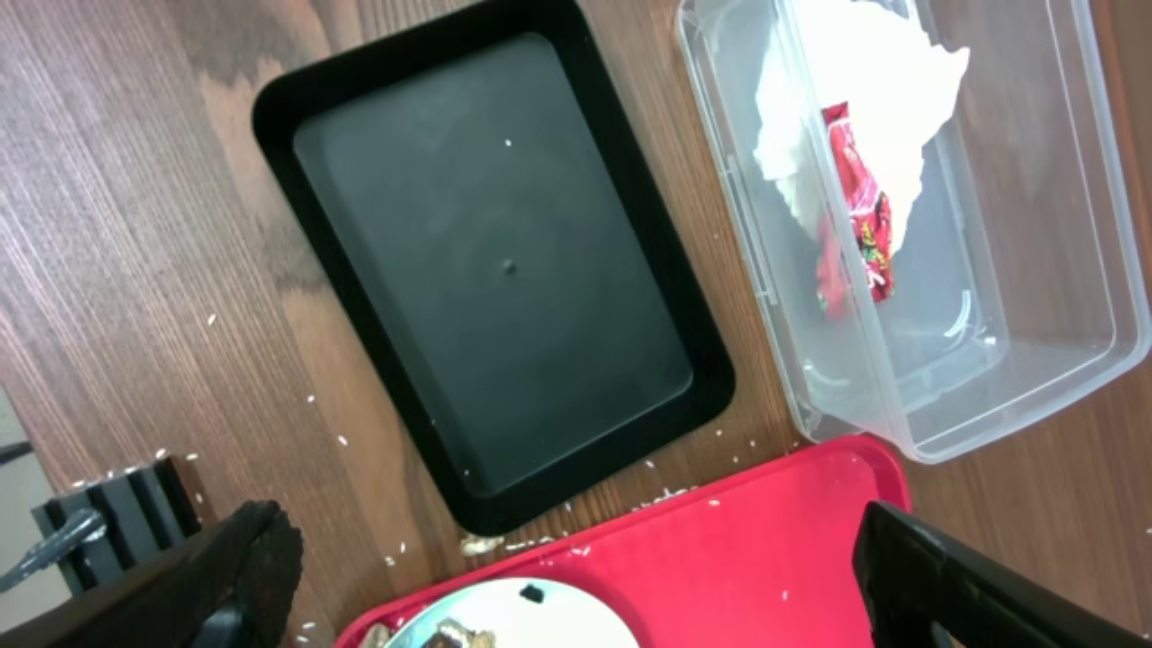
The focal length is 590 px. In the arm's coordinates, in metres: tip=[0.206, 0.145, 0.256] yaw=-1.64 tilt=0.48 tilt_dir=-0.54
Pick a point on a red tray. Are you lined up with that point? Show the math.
Red tray: at (717, 567)
Spot straight below the gripper: (474, 365)
Error right in the picture ≈ 0.166 m
Error up in the picture ≈ -0.142 m
Picture right, in the arm's axes = (cos(yaw), sin(yaw)) = (cos(-1.64), sin(-1.64)) = (-0.069, -0.998)
Picture up, in the arm's axes = (-sin(yaw), cos(yaw)) = (0.998, -0.069)
Move = error right × picture right + error up × picture up = 0.166 × (-0.069, -0.998) + (-0.142) × (0.998, -0.069) = (-0.153, -0.156) m
Target = tip + move = (0.206, 0.145) + (-0.153, -0.156) = (0.053, -0.011) m
Distance to move = √((-0.153)² + (-0.156)²) = 0.219 m
Lined up (within 0.02 m)? 0.219 ≥ 0.02, so no
